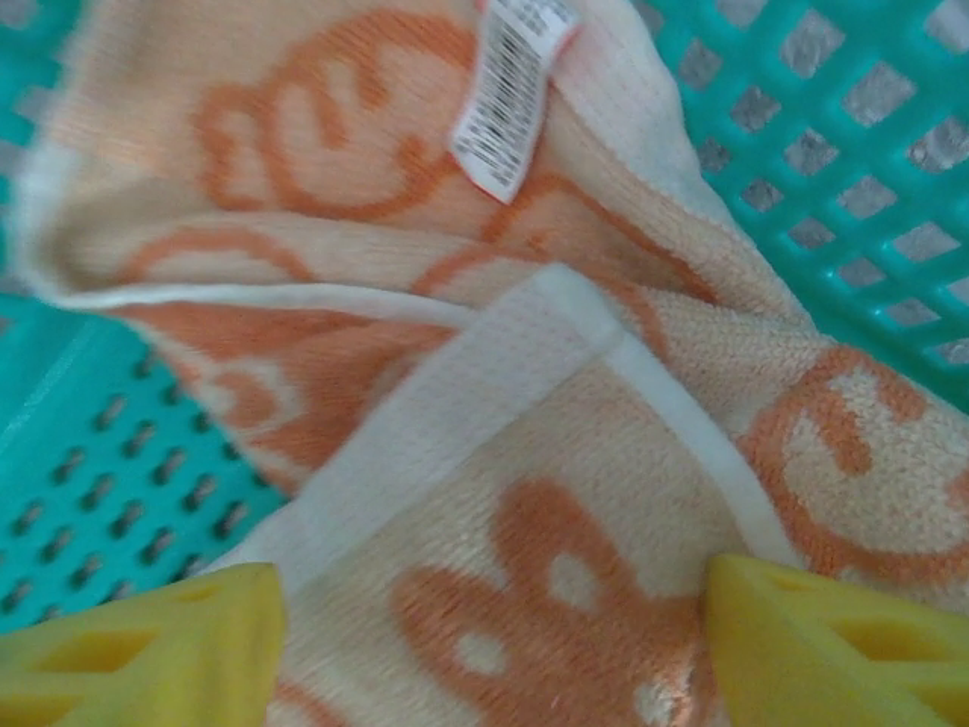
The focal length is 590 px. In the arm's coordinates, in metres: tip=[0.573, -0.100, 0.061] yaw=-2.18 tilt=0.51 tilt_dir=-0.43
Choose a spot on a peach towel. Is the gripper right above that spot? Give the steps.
Peach towel: at (530, 500)
Spot straight below the gripper: (493, 588)
Gap right in the picture ≈ 0.007 m
Gap up in the picture ≈ 0.015 m
Picture right, in the arm's axes = (cos(yaw), sin(yaw)) = (cos(-2.18), sin(-2.18)) = (-0.572, -0.820)
Picture up, in the arm's axes = (-sin(yaw), cos(yaw)) = (0.820, -0.572)
Move = gap right × picture right + gap up × picture up = 0.007 × (-0.572, -0.820) + 0.015 × (0.820, -0.572) = (0.008, -0.014) m
Goal = tip + move = (0.573, -0.100) + (0.008, -0.014) = (0.581, -0.114) m
Length of the move = √(0.008² + (-0.014)²) = 0.016 m
Lined up (within 0.02 m)? 0.016 < 0.02, so yes
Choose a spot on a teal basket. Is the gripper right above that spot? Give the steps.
Teal basket: at (848, 137)
Spot straight below the gripper: (493, 588)
Gap right in the picture ≈ 0.053 m
Gap up in the picture ≈ 0.066 m
Picture right, in the arm's axes = (cos(yaw), sin(yaw)) = (cos(-2.18), sin(-2.18)) = (-0.572, -0.820)
Picture up, in the arm's axes = (-sin(yaw), cos(yaw)) = (0.820, -0.572)
Move = gap right × picture right + gap up × picture up = 0.053 × (-0.572, -0.820) + 0.066 × (0.820, -0.572) = (0.024, -0.081) m
Goal = tip + move = (0.573, -0.100) + (0.024, -0.081) = (0.597, -0.181) m
Length of the move = √(0.024² + (-0.081)²) = 0.084 m
Lined up (within 0.02 m)? 0.084 ≥ 0.02, so no
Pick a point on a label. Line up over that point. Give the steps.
Label: at (507, 99)
Spot straight below the gripper: (493, 588)
Gap right in the picture ≈ 0.004 m
Gap up in the picture ≈ 0.080 m
Picture right, in the arm's axes = (cos(yaw), sin(yaw)) = (cos(-2.18), sin(-2.18)) = (-0.572, -0.820)
Picture up, in the arm's axes = (-sin(yaw), cos(yaw)) = (0.820, -0.572)
Move = gap right × picture right + gap up × picture up = 0.004 × (-0.572, -0.820) + 0.080 × (0.820, -0.572) = (0.063, -0.049) m
Goal = tip + move = (0.573, -0.100) + (0.063, -0.049) = (0.636, -0.149) m
Length of the move = √(0.063² + (-0.049)²) = 0.080 m
Already lined up (within 0.02 m)? 0.080 ≥ 0.02, so no
